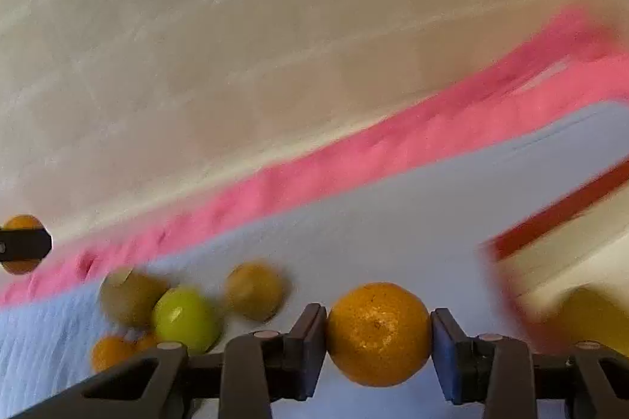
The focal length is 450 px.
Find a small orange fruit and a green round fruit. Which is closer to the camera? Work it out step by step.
Small orange fruit: pixel (379, 326), depth ≈ 12.2 cm
Green round fruit: pixel (183, 315), depth ≈ 28.0 cm
Compare the depths: 12.2 < 28.0
Answer: small orange fruit
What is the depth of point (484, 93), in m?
0.407
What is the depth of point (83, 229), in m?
0.419
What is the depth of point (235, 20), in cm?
34.2
